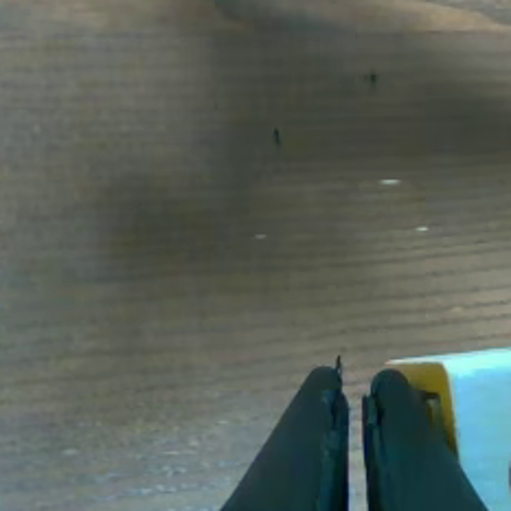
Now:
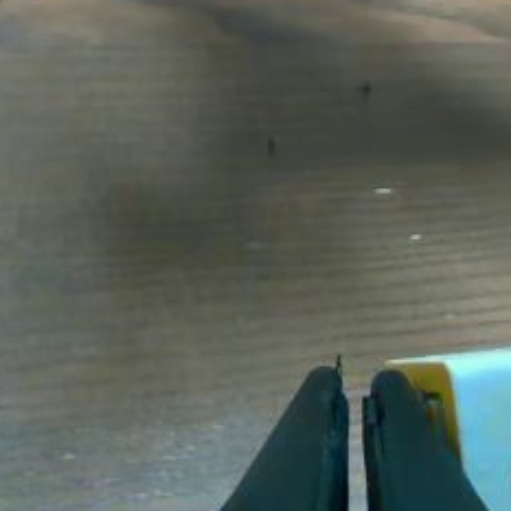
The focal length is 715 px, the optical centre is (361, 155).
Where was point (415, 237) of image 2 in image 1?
[422, 229]
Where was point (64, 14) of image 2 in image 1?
[65, 1]
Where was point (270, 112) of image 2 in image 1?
[275, 102]
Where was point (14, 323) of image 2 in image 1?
[14, 315]
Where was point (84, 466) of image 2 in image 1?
[86, 460]
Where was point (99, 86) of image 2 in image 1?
[101, 74]
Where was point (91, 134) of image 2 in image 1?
[92, 123]
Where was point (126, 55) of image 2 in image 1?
[128, 43]
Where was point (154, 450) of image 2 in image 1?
[157, 445]
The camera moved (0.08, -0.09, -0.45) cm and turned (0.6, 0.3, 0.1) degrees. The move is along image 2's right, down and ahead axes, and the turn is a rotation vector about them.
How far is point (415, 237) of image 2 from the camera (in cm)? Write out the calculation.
Match in image 1: (422, 229)
Lens distortion: small
Without the rotation = (422, 229) rotated by (-0.6, -0.3, -0.1) degrees = (418, 236)
Disparity in x = 418 − 415 = 3 px, too small to triangulate
Estimated depth ≈ 23.0 cm
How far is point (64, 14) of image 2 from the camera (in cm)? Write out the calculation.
Match in image 1: (65, 1)
Lens distortion: small
Without the rotation = (65, 1) rotated by (-0.6, -0.3, -0.1) degrees = (61, 9)
Disparity in y = 9 − 14 = -5 px, too small to triangulate
Estimated depth ≈ 22.2 cm
